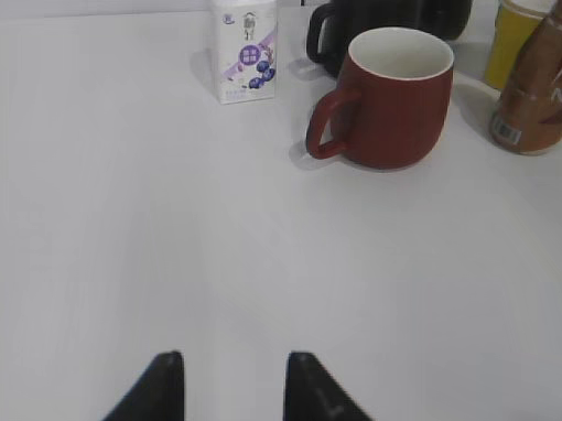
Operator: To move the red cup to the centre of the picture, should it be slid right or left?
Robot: left
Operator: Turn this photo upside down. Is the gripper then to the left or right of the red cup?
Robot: right
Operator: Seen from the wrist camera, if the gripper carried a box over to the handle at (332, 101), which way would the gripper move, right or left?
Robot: right
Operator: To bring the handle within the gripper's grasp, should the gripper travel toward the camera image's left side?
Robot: no
